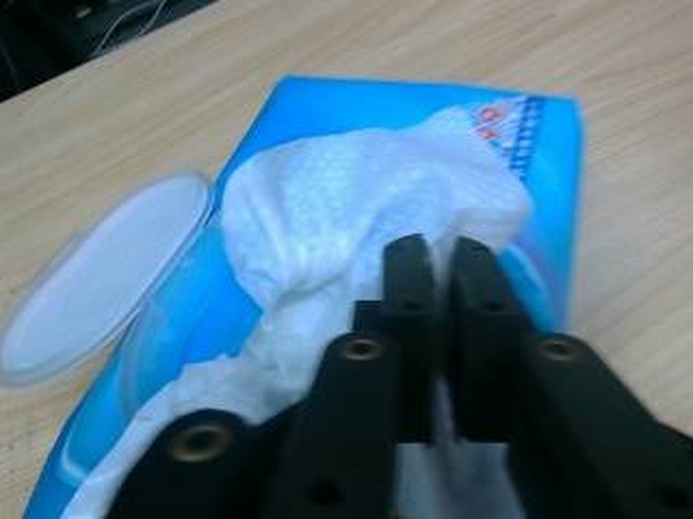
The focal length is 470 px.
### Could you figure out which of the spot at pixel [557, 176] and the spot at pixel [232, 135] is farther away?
spot at pixel [232, 135]

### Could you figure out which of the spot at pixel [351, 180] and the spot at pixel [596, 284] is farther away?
spot at pixel [596, 284]

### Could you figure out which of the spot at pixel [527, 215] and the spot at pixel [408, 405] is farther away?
spot at pixel [527, 215]

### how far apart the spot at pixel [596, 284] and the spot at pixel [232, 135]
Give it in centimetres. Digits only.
21.1

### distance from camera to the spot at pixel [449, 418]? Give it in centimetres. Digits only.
8.6

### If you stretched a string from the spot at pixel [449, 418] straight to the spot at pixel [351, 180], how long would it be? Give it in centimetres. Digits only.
6.6

